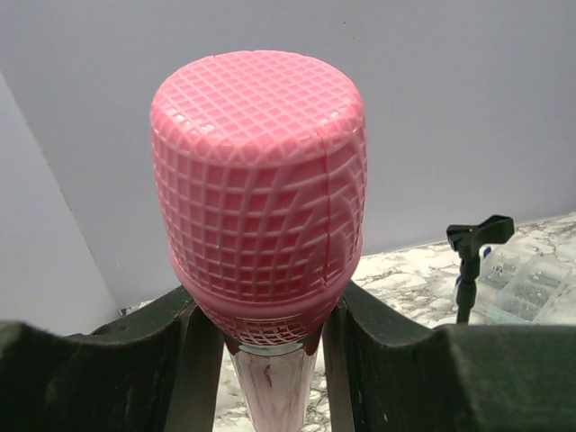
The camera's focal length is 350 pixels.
What's the distance between the point at (130, 328) and the point at (510, 226)?
a: 0.487 m
b: 0.833 m
Answer:
a
How far does the camera sit from the point at (135, 89)?
a: 0.608 m
b: 0.293 m
c: 0.141 m
d: 0.068 m
Answer:
a
Which of these is closer to the viewer: the point at (510, 226) or the point at (30, 142)?
a: the point at (510, 226)
b: the point at (30, 142)
Answer:
a
Okay, the point at (343, 198) versus the point at (485, 223): which one's closer to the camera?
a: the point at (343, 198)
b: the point at (485, 223)
Answer:
a
hey which is further back, the point at (130, 328) or the point at (31, 199)
a: the point at (130, 328)
b: the point at (31, 199)
Answer:
b
Please estimate how far the point at (30, 142) lies from the point at (485, 223).
a: 0.181 m
b: 0.361 m
c: 0.720 m
d: 1.435 m
Answer:
c
Measure how far the point at (135, 89) and the point at (31, 199) are from each other.
a: 0.903 m
b: 0.248 m
c: 0.473 m
Answer:
b
